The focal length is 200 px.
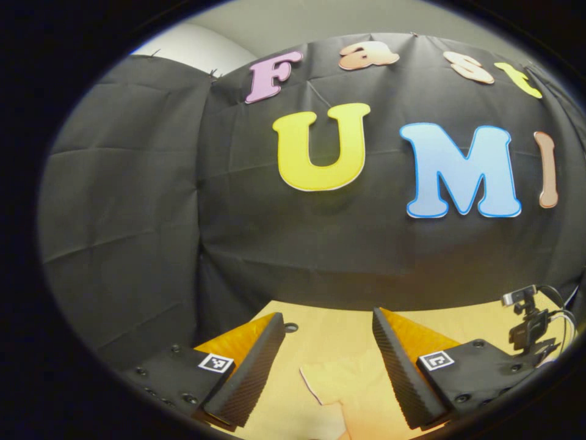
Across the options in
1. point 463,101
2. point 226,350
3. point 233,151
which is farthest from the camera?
point 233,151

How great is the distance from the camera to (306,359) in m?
0.400

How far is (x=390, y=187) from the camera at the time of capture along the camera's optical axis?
533mm

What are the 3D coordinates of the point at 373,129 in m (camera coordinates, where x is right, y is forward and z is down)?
(0.252, 0.546, -0.346)

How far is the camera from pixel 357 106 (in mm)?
564

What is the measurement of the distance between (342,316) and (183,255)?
0.797 metres

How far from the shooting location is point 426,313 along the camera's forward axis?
0.489m

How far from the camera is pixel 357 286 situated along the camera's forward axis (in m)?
0.596

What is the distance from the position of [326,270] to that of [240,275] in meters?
0.398

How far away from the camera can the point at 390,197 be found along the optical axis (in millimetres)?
536

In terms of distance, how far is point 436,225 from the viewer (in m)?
0.473

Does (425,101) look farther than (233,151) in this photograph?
No

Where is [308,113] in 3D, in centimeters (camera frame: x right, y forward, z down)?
(4.1, 64.8, -46.5)

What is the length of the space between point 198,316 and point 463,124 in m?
1.541

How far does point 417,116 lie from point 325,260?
2.135 ft

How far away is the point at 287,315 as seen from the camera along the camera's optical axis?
0.639 m

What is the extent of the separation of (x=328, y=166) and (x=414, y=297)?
23.29 inches

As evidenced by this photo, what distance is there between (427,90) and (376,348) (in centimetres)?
99.4

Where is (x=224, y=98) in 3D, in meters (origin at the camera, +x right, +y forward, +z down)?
(-0.437, 0.878, -0.791)

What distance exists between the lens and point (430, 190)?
47.4 centimetres

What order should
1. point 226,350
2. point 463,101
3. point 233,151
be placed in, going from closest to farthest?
1. point 226,350
2. point 463,101
3. point 233,151

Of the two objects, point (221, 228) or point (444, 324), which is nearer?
point (444, 324)

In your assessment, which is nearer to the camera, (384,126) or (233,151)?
(384,126)
